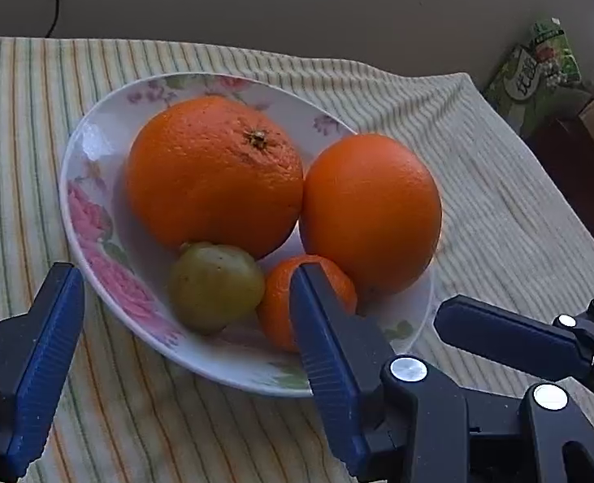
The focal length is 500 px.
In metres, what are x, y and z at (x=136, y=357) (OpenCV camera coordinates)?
(-0.059, 0.046, 0.181)

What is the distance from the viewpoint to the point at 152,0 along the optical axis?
46.1cm

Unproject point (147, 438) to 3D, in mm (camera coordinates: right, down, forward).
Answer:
(-49, 72, 162)

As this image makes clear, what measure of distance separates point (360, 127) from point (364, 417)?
0.283 metres

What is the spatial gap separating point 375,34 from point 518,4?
0.291 meters

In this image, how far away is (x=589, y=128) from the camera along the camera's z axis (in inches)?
28.72

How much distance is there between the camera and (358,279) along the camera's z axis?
0.197 m

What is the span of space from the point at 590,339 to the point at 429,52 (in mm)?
649

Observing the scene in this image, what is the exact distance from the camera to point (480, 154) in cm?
39.9

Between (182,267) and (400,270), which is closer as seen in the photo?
(182,267)

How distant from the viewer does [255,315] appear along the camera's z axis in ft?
0.664

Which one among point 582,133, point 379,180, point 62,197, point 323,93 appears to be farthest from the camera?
point 582,133

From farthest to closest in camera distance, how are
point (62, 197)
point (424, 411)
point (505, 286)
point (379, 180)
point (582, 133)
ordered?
point (582, 133) → point (505, 286) → point (379, 180) → point (62, 197) → point (424, 411)

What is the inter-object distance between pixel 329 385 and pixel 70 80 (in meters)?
0.238

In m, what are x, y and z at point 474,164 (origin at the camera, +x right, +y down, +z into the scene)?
(0.147, -0.056, 0.388)

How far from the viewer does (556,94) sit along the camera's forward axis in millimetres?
750

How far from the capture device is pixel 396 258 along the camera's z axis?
196mm

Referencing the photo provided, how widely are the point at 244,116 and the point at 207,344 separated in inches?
3.55

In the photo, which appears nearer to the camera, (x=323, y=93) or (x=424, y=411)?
(x=424, y=411)

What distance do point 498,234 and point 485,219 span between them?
0.016 meters

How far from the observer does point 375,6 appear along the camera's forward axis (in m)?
0.594

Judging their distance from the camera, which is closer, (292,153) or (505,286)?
(292,153)

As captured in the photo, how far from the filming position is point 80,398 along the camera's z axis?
0.161m
